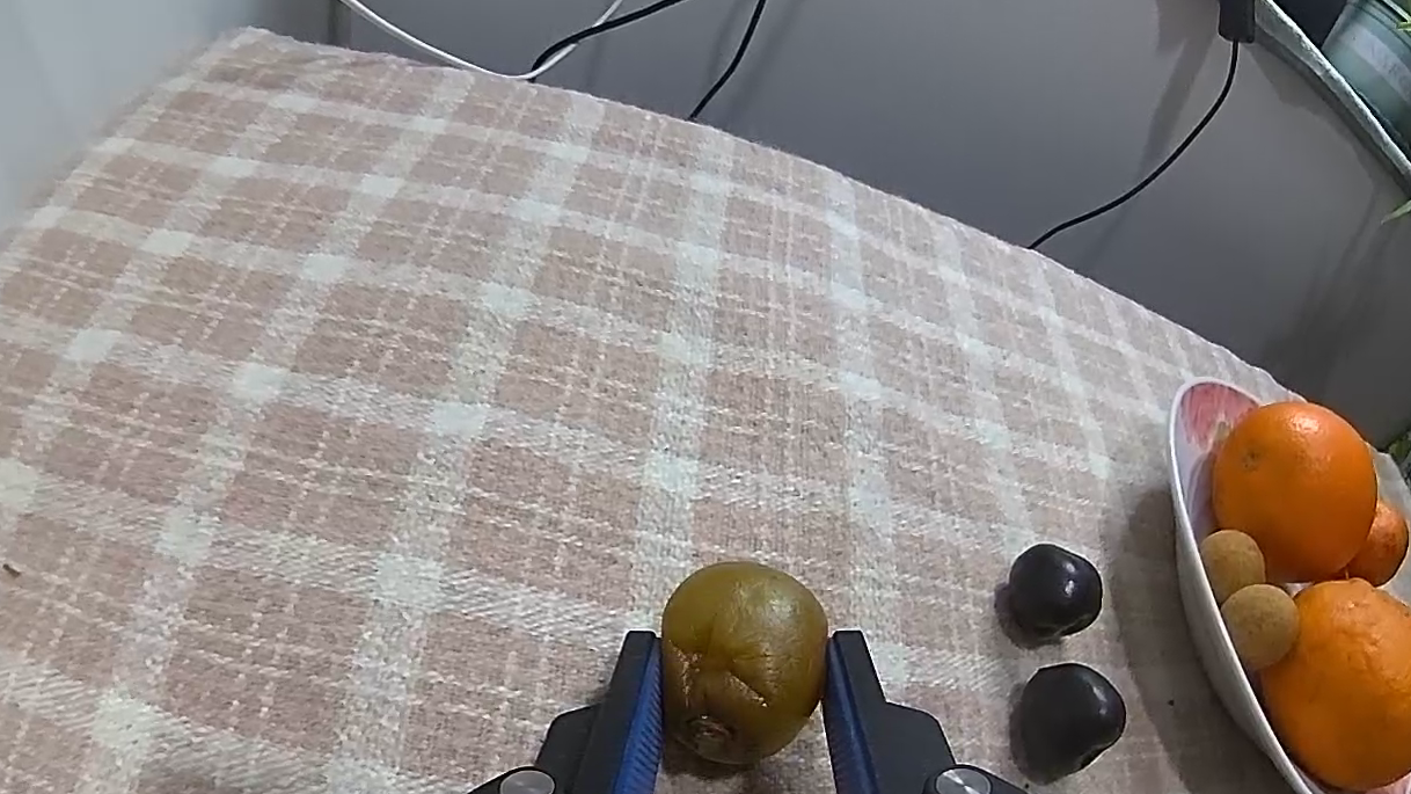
[INFO] the brown-green kiwi at <745, 676> width, estimated: 0.026 meters.
[INFO] Distance (the white fruit plate at <1203, 623>, the brown-green kiwi at <745, 676>): 0.134 meters.
[INFO] the brown-green kiwi at <745, 676> depth estimate: 0.108 meters.
[INFO] the white fruit plate at <1203, 623> observed depth: 0.161 meters.
